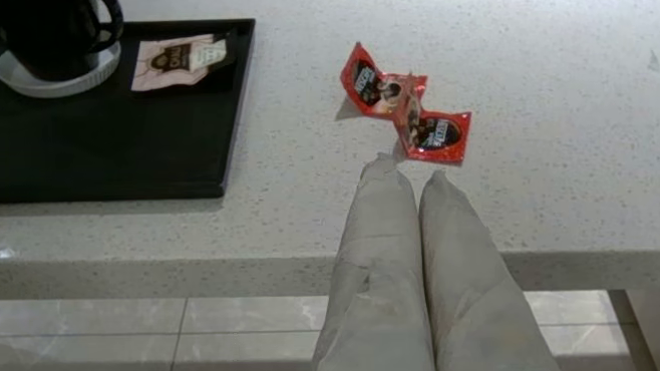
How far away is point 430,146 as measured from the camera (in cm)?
47.3

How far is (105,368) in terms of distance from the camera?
1.408 m

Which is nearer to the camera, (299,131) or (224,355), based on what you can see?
(299,131)

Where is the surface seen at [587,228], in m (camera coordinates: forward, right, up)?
(0.409, 0.165, -0.027)

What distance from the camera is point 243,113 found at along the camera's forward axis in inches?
20.34

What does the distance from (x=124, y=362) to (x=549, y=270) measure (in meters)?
1.218

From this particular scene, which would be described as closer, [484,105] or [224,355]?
[484,105]

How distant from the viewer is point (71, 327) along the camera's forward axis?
1.484 metres

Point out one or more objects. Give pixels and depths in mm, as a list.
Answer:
- sachets (407, 104): 498 mm

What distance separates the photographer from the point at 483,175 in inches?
17.64

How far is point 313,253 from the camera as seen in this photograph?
1.302ft

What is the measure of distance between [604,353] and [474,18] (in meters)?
1.063

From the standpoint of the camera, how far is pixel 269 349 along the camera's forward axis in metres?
1.433

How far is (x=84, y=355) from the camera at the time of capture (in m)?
1.430

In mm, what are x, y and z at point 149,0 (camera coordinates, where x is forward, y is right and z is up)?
(662, -175, 179)

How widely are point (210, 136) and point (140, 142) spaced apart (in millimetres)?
50

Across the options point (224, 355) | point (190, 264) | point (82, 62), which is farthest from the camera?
point (224, 355)

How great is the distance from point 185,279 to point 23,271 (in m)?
0.101
